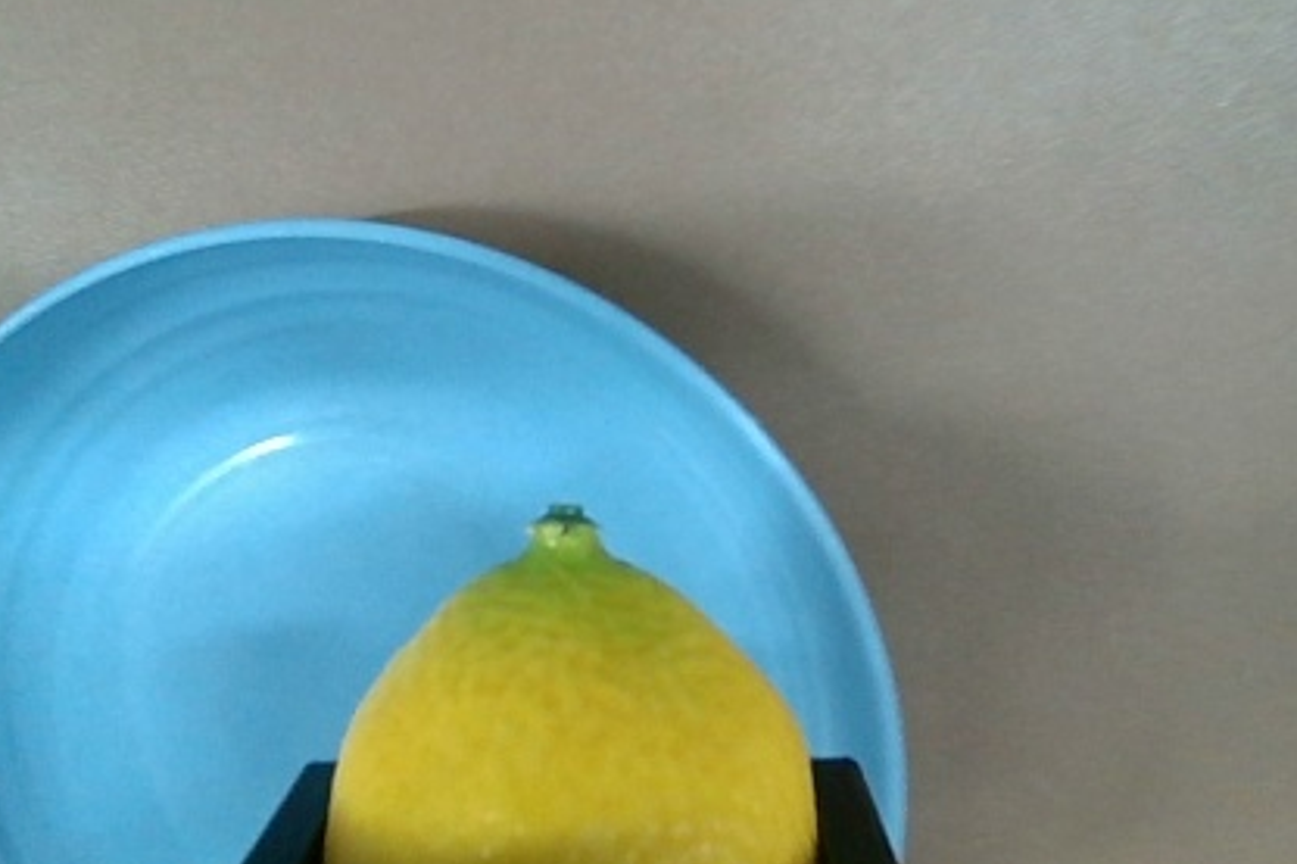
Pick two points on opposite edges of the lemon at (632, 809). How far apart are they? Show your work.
Actual span ≈ 5.3 cm
Endpoints: (332, 809), (812, 809)
Span in the image = 812 - 332 = 480 px
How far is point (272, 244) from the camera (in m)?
0.205
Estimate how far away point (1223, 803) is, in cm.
22.5
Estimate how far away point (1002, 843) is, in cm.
23.2
